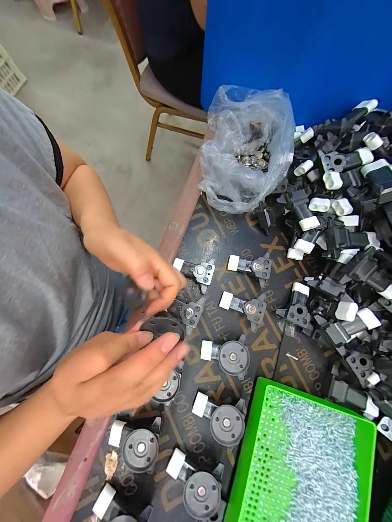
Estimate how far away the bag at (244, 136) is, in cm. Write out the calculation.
Opposite edges: (240, 86), (240, 213)
True size ~ 22.0 cm
Size in pixels = 213 - 86 = 127 px
Focal length ~ 170 px
Depth = focal length * true size / size in pixels = 170 * 22.0 / 127 = 29.4 cm
